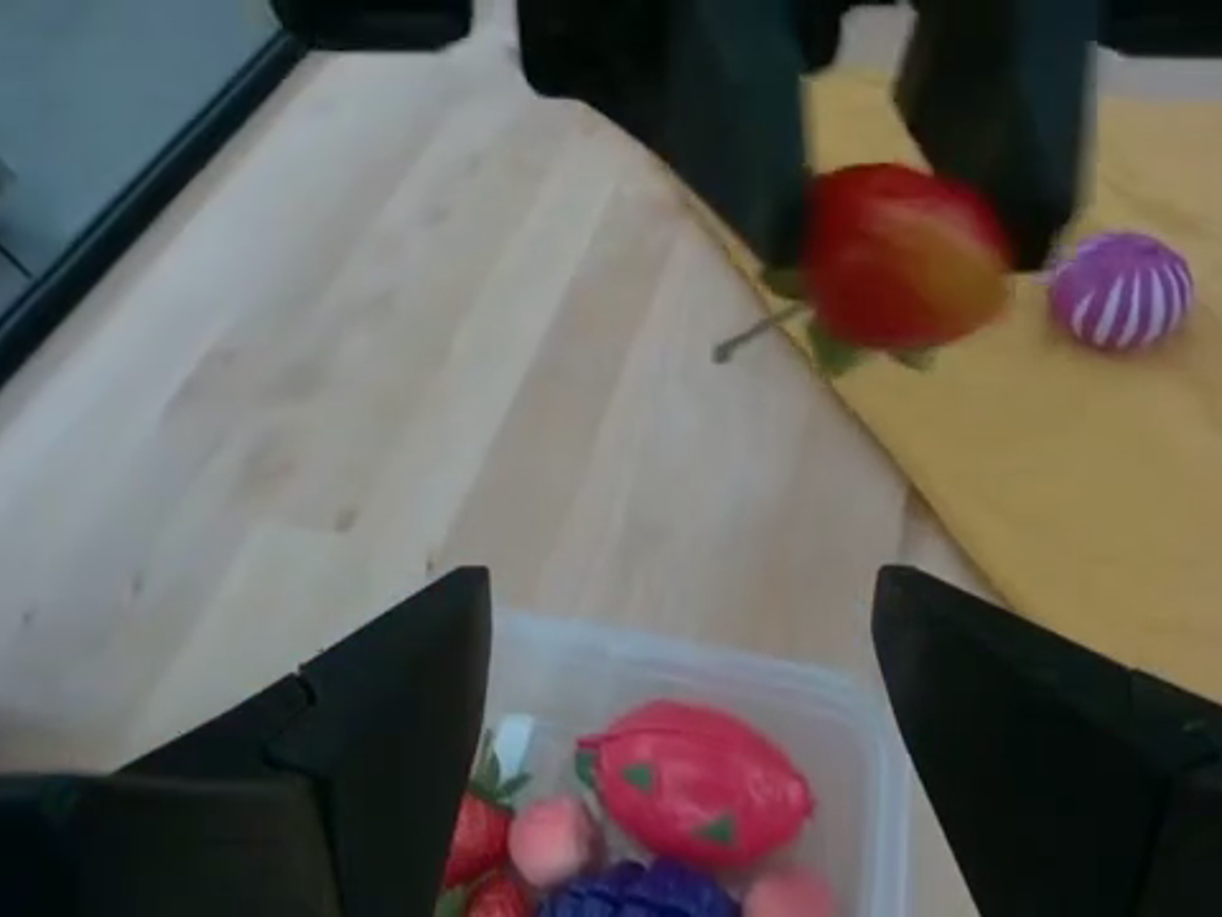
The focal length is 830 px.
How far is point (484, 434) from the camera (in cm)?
39.6
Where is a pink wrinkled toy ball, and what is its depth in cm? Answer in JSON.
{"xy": [1121, 284], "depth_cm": 34.3}
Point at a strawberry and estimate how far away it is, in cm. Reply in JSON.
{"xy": [487, 801], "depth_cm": 28.0}
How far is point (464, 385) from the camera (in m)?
0.415
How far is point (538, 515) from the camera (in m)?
0.364
